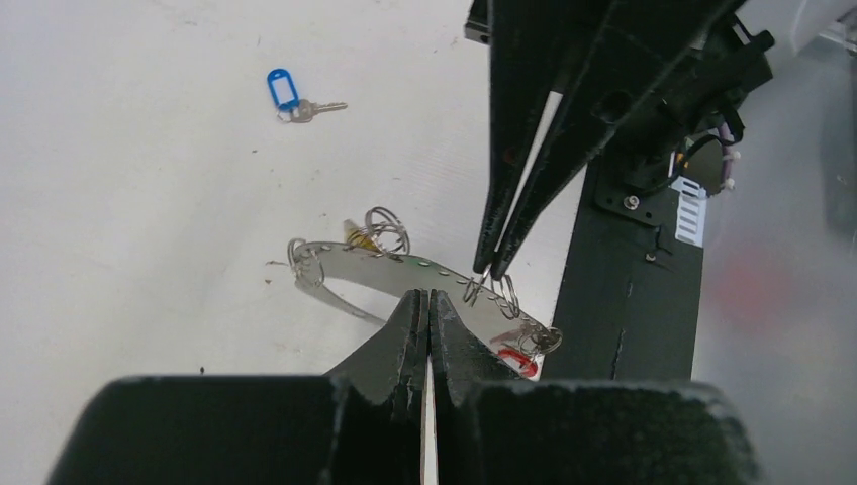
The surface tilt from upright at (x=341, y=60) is 90°.
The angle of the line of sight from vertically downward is 22°.
